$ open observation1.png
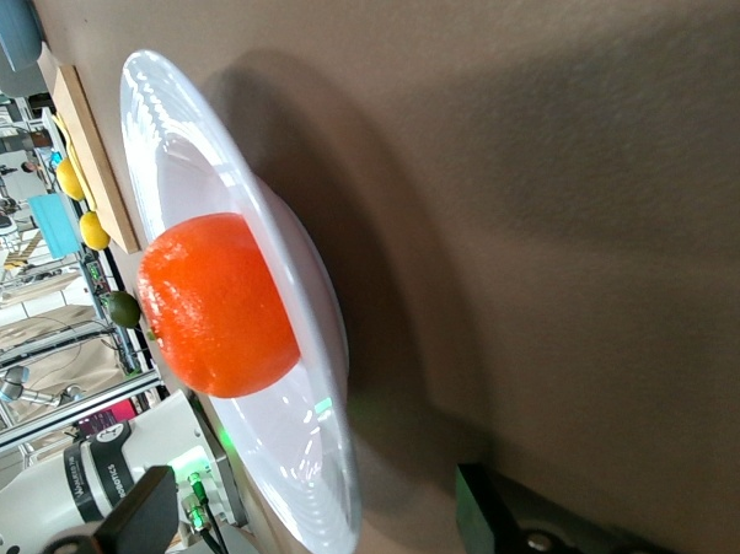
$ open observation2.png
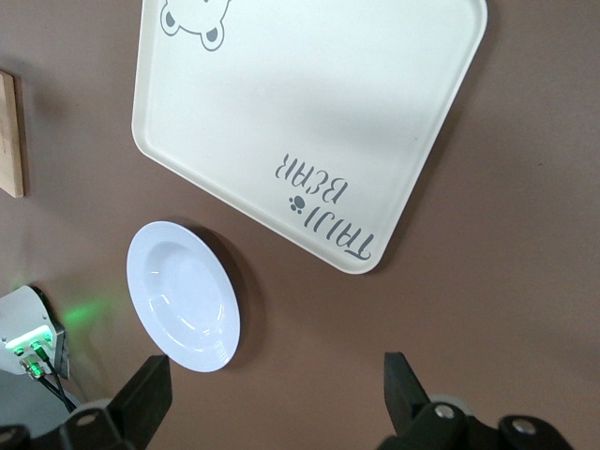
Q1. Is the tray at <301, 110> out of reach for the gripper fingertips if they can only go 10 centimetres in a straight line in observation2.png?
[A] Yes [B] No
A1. A

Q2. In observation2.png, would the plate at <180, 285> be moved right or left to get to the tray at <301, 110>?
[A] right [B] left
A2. A

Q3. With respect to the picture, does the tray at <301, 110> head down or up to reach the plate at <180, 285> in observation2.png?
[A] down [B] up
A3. A

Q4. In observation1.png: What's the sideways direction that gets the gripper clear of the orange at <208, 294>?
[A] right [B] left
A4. A

